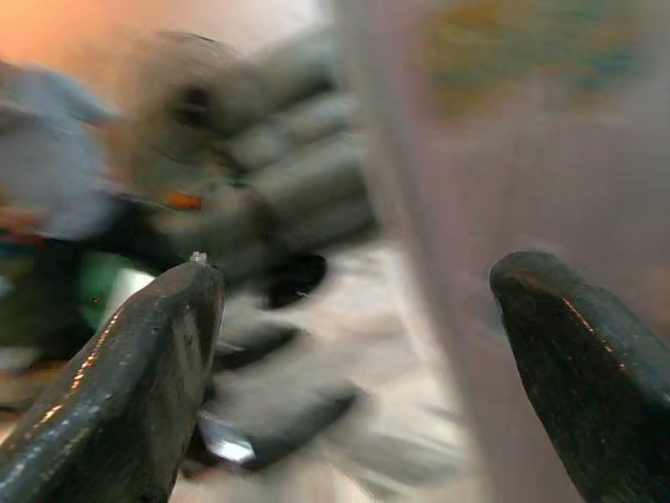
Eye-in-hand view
Say the depth of the surface at (187, 330).
A) 75 millimetres
B) 111 millimetres
Answer: A
please estimate depth for the surface at (132, 310)
A) 71 millimetres
B) 44 millimetres
Answer: A
If you measured straight from the surface at (164, 343) to the surface at (132, 310) with a ruler, what would you get?
Answer: 10 millimetres
